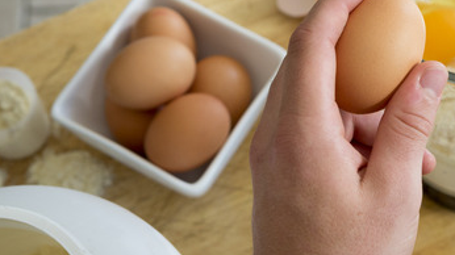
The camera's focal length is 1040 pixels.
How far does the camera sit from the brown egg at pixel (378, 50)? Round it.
~0.47 metres

